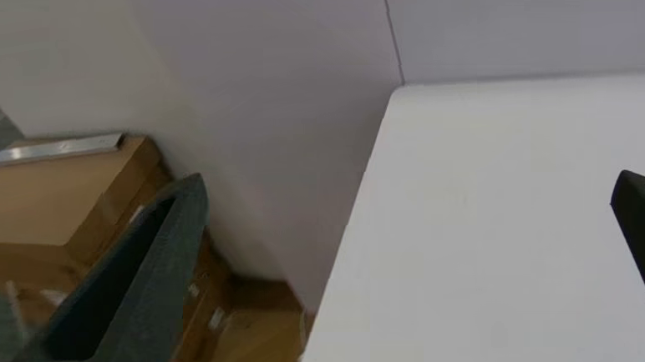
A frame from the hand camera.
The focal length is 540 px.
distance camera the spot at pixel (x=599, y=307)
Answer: 49 cm
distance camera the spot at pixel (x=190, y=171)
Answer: 130 cm
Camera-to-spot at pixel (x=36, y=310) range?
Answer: 136 cm
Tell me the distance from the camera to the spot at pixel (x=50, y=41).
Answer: 112 cm
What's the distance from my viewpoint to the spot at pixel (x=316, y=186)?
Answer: 111 cm
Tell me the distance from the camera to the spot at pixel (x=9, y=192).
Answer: 123 cm
